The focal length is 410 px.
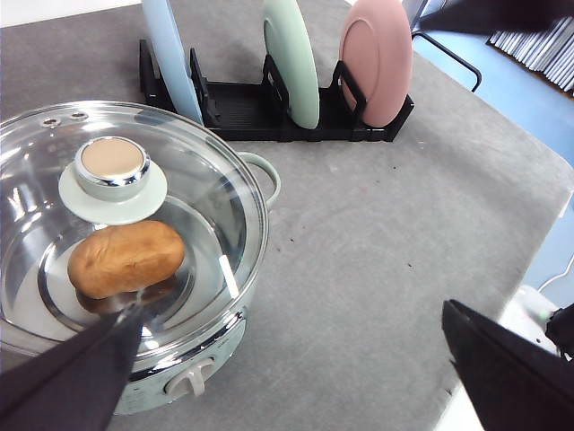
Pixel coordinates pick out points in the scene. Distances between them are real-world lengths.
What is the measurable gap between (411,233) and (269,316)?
256mm

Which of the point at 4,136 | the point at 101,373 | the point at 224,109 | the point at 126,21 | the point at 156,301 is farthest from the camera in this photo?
the point at 126,21

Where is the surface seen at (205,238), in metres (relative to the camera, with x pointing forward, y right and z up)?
(0.432, -0.098, -0.025)

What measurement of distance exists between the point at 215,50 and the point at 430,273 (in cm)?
53.3

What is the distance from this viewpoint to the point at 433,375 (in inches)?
18.26

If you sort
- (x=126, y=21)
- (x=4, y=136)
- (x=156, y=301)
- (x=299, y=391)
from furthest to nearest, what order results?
(x=126, y=21) > (x=299, y=391) > (x=156, y=301) > (x=4, y=136)

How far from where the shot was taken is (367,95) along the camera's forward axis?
0.615 metres

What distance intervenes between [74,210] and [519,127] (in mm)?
890

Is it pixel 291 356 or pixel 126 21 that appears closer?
pixel 291 356

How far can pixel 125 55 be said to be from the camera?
0.659 m

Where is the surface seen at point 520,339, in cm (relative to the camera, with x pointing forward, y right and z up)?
(9.9, 5.4, -3.0)

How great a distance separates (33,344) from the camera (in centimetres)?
24.8

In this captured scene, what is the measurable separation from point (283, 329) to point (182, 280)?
0.124m

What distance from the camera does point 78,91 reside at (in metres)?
0.580

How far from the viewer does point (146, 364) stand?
26.5cm

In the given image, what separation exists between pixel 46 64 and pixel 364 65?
46.6cm

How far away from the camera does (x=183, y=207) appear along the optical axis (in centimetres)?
44.2

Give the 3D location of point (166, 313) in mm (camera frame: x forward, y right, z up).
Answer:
(375, -121, -91)

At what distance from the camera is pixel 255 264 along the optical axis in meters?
0.323

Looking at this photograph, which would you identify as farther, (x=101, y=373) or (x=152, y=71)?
(x=152, y=71)

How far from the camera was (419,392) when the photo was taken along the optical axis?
17.59 inches

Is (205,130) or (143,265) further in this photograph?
(205,130)

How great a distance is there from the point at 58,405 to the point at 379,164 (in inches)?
24.71
